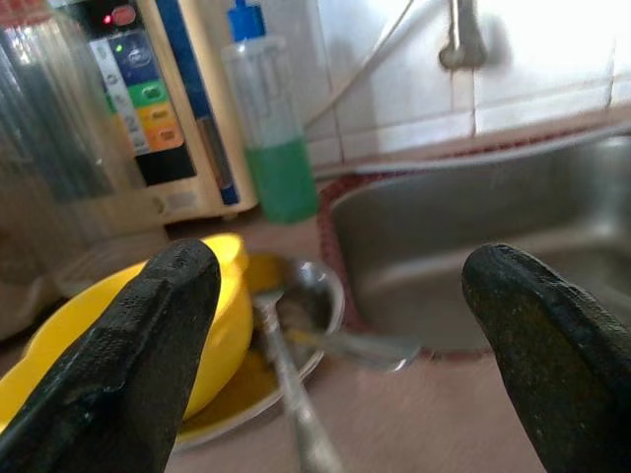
Tell me how far into the scene the point at pixel 311,322 sits, measured from the camera. (in millimetres)
=> 214 millimetres.
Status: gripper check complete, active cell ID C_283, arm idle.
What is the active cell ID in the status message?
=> The active cell ID is C_283.
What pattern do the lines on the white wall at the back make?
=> A grid of tiles
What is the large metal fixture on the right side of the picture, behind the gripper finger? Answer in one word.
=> Sink
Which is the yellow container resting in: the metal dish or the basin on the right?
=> The yellow container is resting in the metal dish.
Please report the distance between the lens and the metal spoon at pixel 287,385. (in millimetres)
=> 165 millimetres.
